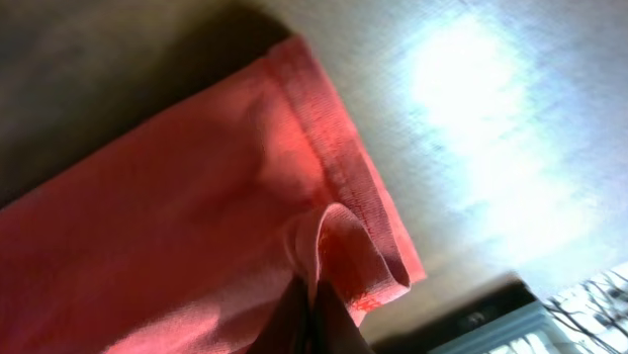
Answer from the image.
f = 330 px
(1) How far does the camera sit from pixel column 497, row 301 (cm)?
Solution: 28.7 cm
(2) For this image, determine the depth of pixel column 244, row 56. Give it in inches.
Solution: 5.3 in
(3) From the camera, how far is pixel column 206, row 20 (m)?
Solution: 0.124 m
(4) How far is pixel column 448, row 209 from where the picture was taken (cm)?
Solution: 21.3 cm
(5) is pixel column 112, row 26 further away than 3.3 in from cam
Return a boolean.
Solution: true
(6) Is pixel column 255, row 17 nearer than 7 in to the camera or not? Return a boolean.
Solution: true
